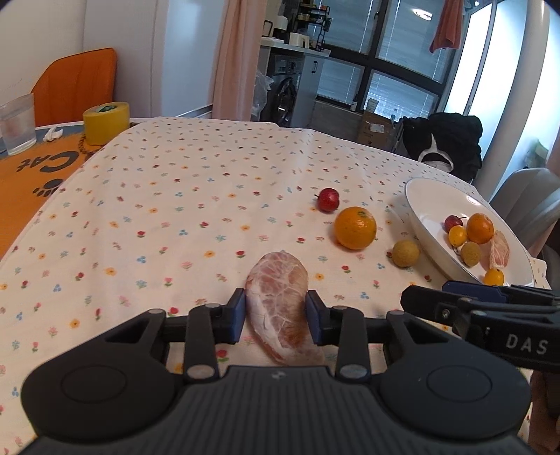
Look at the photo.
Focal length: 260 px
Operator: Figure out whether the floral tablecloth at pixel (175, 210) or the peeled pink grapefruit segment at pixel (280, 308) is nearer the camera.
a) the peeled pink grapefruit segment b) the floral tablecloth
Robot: a
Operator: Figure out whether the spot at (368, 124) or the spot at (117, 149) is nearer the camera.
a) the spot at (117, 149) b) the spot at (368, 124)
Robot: a
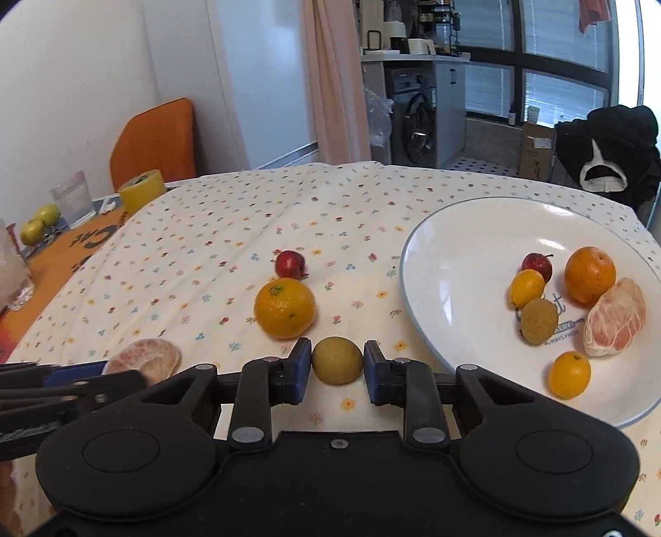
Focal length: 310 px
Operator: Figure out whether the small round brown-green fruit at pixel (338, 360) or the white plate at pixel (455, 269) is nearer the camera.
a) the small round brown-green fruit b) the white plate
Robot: a
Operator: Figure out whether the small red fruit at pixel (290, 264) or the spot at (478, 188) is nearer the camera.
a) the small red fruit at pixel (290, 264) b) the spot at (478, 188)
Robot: a
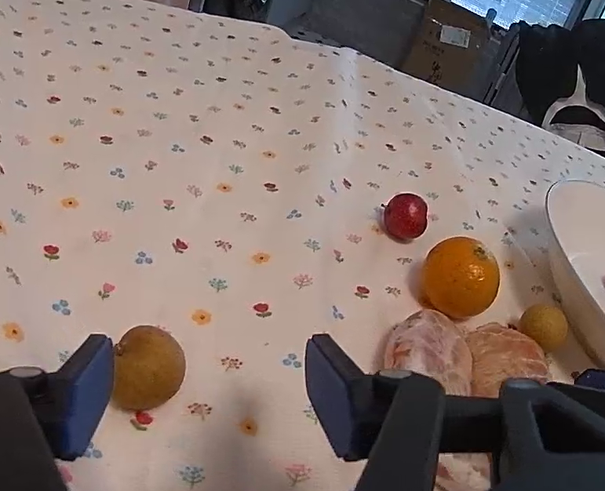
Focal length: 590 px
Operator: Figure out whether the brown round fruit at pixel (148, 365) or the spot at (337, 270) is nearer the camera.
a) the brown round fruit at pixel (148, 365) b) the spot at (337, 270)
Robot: a
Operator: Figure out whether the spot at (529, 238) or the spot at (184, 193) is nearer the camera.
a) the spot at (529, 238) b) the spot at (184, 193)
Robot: b
